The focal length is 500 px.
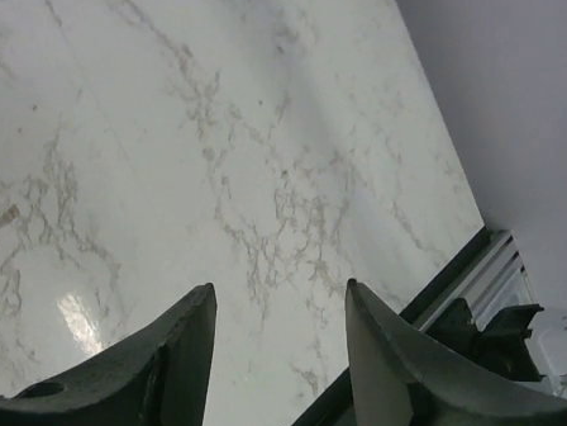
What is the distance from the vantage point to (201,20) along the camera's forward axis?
520mm

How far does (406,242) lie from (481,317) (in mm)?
198

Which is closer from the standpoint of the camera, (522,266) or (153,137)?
(153,137)

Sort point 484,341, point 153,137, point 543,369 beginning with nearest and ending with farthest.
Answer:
point 153,137
point 543,369
point 484,341

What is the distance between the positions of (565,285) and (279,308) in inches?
22.70

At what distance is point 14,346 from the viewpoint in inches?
14.04

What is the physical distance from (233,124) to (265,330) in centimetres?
21.4

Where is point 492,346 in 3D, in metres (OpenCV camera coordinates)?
(0.243, 0.155, 0.567)

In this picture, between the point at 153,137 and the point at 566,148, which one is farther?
the point at 566,148

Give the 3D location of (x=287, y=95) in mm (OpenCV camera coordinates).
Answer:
(5, -135, 580)

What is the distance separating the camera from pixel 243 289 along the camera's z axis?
49.2 centimetres

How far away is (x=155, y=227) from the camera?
44.4 centimetres

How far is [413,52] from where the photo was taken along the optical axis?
765 millimetres

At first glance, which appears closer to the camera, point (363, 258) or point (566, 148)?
point (363, 258)

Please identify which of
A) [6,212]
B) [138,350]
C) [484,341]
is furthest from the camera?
[484,341]

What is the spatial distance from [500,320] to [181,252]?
1.293 feet

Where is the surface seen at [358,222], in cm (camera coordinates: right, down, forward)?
(9.3, 1.2, 61.7)

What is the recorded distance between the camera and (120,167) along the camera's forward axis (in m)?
0.435

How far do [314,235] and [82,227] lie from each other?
0.257 metres

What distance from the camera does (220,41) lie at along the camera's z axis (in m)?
0.531

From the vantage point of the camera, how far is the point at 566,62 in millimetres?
698

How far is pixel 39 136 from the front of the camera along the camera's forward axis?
1.302ft

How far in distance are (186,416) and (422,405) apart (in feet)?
0.187
